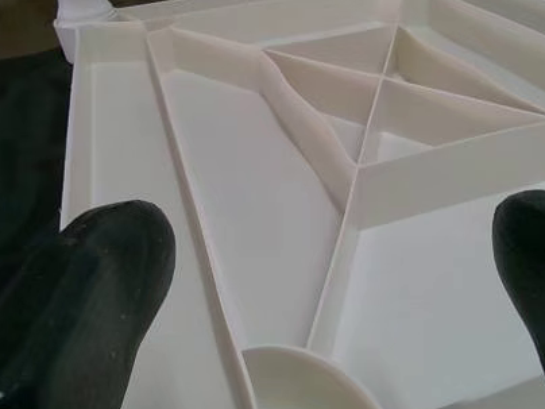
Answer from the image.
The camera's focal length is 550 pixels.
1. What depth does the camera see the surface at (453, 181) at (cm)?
22.9 cm
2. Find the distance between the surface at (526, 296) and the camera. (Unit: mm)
93 mm
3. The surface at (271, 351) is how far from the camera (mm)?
151 mm
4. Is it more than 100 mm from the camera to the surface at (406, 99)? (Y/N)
Y
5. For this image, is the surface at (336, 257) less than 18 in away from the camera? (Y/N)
Y
